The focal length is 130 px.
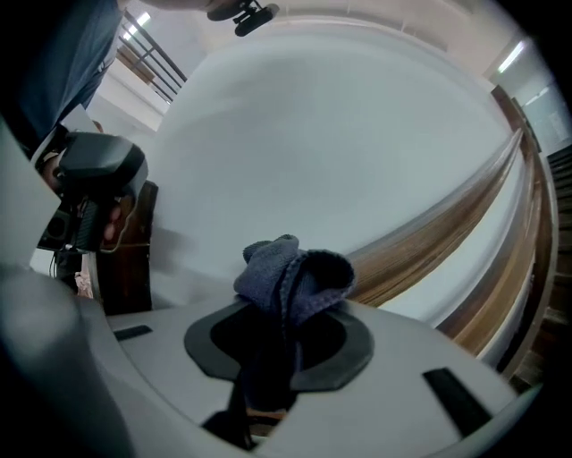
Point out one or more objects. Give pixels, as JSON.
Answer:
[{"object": "rail", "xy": [447, 241]}, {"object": "cloth", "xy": [290, 277]}]

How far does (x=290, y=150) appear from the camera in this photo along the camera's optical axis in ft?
0.86

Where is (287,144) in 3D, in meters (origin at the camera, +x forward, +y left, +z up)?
(0.259, -0.004, 0.173)

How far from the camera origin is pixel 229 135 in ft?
0.83

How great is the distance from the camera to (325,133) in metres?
0.26

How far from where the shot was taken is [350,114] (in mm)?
247

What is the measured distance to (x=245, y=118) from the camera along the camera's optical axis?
25.0 cm

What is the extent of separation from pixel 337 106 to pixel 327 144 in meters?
0.11

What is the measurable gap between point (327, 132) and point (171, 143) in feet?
1.28

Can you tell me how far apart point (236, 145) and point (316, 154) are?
0.567 feet

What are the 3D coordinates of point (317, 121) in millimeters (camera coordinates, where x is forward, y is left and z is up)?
(252, -72, 235)

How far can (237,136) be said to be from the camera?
25.3 cm

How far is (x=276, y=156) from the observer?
0.26m

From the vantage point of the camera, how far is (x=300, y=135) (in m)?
0.26

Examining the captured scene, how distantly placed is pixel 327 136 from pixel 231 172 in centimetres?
22.3
